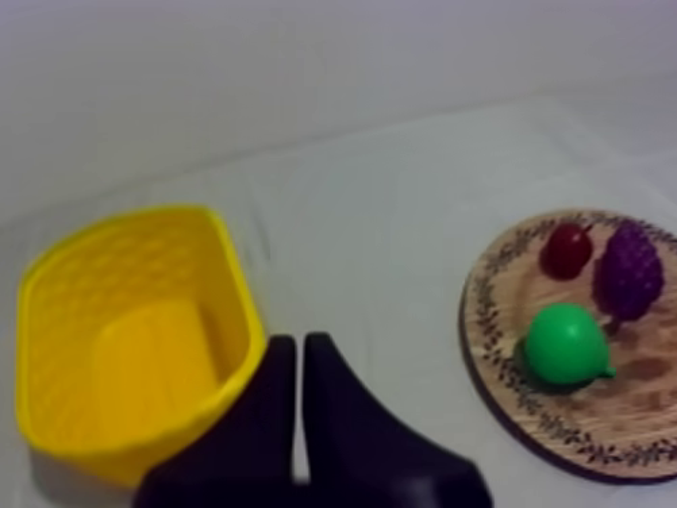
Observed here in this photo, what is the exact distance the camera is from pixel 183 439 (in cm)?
31.9

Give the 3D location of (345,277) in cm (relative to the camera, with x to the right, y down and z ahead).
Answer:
(0.7, 2.5, 56.1)

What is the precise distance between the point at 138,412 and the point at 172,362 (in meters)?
0.061

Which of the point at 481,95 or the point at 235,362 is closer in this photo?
the point at 235,362

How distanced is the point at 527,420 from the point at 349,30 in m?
0.527

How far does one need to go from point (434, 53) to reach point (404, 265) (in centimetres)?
34.6

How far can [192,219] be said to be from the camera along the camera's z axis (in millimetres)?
463

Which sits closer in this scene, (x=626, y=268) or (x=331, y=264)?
(x=626, y=268)

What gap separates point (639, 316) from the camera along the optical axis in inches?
18.40

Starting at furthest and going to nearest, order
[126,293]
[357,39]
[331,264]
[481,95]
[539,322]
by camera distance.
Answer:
[481,95] → [357,39] → [331,264] → [126,293] → [539,322]

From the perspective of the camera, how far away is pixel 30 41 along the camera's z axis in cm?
52.7

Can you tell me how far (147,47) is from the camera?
0.589 meters

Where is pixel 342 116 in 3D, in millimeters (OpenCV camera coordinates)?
(7, -197, 737)

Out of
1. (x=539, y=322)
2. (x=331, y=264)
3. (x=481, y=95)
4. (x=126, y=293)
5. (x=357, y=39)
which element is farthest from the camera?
(x=481, y=95)

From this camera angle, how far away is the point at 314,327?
1.688ft

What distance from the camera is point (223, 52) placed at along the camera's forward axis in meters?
0.626

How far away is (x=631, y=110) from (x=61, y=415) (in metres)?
0.930

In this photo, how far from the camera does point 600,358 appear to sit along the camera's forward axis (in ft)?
1.346

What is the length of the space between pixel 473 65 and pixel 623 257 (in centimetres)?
41.0

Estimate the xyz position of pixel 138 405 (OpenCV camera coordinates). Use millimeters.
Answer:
(-182, 141, 441)

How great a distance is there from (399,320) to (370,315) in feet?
0.095

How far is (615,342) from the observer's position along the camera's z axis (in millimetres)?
458

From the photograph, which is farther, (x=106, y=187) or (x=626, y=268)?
(x=106, y=187)
